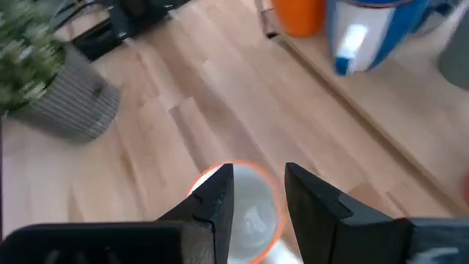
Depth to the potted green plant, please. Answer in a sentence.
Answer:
The distance from the camera to the potted green plant is 11.4 inches.
